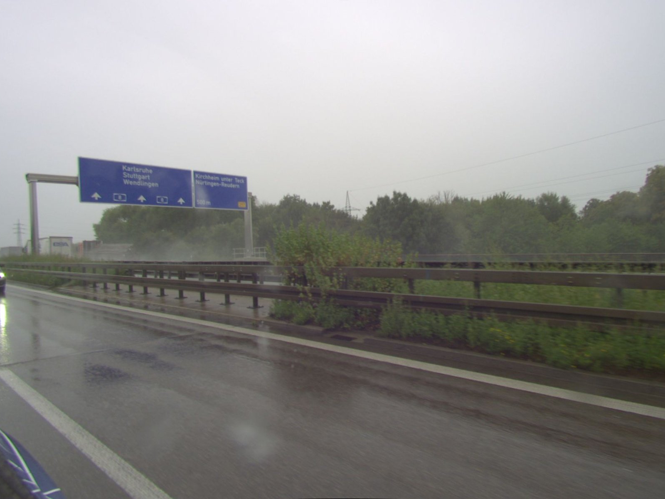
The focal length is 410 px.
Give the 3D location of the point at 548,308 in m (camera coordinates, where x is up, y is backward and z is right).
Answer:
(-0.77, -5.48, 2.90)

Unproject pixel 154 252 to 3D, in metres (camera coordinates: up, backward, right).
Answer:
(-0.52, -68.48, -28.81)

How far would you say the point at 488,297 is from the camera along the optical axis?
645 centimetres

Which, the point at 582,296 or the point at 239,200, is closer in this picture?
the point at 582,296

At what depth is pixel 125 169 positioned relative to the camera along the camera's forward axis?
125ft

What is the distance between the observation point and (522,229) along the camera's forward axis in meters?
44.1

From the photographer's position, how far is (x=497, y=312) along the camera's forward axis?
598 centimetres

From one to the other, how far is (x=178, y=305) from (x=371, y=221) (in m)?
42.4

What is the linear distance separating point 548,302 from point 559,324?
0.35m

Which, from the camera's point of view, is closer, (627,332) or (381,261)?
(627,332)

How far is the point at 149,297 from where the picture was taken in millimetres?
13943

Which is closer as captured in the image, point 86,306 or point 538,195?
point 86,306

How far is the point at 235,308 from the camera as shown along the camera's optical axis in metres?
10.7

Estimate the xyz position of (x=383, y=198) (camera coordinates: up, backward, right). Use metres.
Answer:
(6.40, -53.71, 6.74)

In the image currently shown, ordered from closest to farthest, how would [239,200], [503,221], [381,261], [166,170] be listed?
1. [381,261]
2. [166,170]
3. [239,200]
4. [503,221]

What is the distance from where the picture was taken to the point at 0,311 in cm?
1220

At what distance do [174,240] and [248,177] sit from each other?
2702 cm

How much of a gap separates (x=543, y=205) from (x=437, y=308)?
266 feet

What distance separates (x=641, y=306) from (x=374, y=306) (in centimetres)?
395

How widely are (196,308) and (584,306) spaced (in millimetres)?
9036

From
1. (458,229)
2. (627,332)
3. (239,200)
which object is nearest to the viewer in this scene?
(627,332)

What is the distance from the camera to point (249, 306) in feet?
35.6

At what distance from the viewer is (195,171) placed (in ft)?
140
